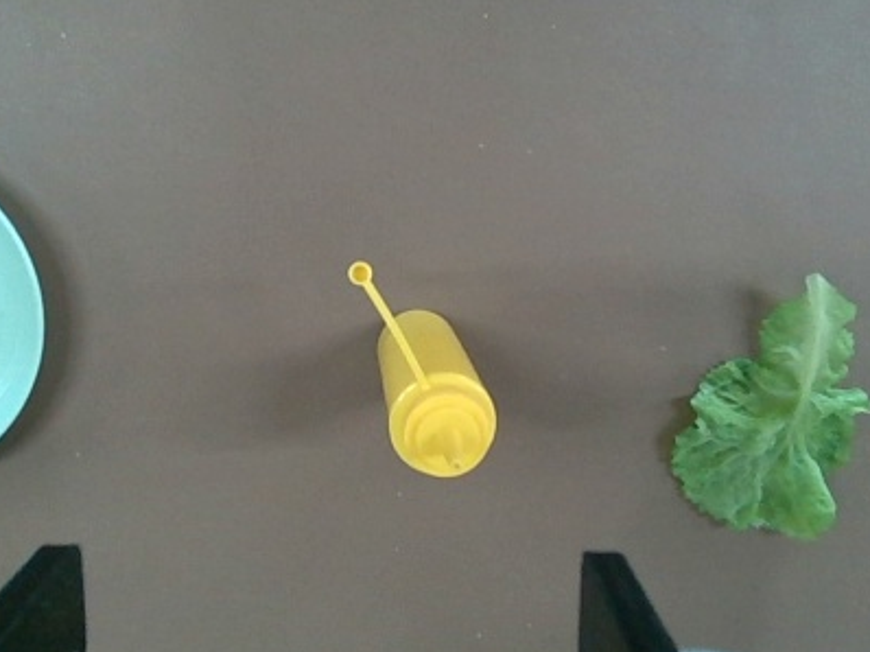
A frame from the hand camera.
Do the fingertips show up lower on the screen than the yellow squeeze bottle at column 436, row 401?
Yes

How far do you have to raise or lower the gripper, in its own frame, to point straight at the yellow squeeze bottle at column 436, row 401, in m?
0.023m down

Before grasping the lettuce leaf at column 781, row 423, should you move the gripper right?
Yes

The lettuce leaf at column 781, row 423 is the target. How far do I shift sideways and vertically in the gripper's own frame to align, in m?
0.247m to the right, 0.078m down

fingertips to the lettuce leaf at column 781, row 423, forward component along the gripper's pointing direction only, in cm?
33.6cm

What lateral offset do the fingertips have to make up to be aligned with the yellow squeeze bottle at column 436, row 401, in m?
0.029m to the right

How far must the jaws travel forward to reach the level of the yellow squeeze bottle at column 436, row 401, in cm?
19.7cm

